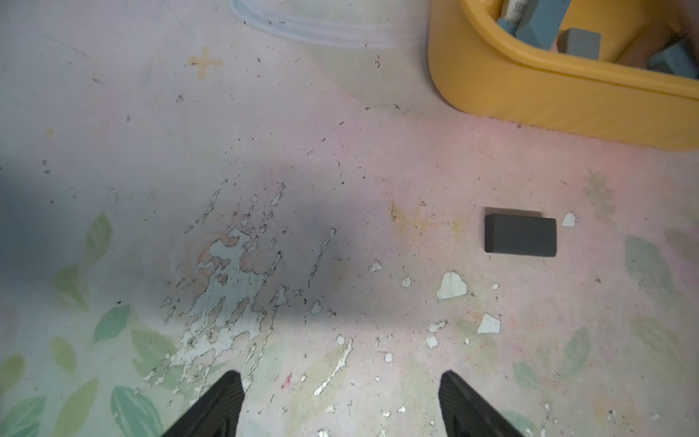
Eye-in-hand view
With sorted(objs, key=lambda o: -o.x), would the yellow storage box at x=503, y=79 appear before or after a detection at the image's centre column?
before

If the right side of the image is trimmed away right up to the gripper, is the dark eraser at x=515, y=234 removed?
yes

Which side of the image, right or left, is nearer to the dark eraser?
right

